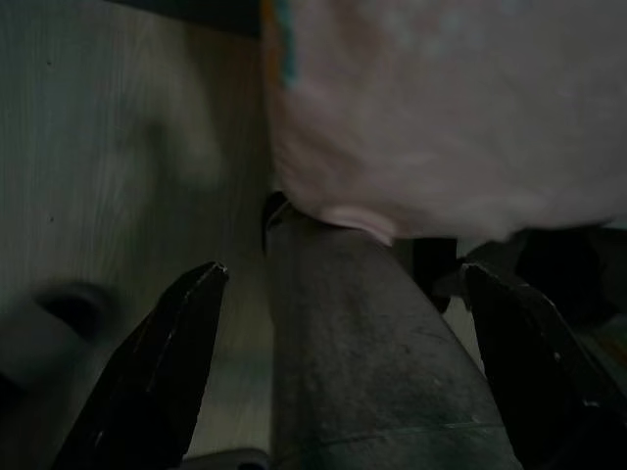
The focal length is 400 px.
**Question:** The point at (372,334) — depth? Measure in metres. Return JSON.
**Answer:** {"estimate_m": 0.137}

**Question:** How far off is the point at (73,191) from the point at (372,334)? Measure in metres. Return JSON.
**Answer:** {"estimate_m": 0.492}

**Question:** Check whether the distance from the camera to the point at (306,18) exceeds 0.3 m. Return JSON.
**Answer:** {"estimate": false}

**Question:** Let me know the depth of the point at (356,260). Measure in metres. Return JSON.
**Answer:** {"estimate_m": 0.188}

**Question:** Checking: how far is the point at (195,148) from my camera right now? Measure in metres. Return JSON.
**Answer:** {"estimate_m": 0.519}

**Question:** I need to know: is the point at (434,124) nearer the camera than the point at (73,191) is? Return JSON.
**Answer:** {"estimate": true}

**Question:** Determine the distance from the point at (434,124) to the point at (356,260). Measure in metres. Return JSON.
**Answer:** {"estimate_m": 0.069}

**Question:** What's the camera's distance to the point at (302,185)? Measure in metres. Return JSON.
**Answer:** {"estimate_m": 0.214}

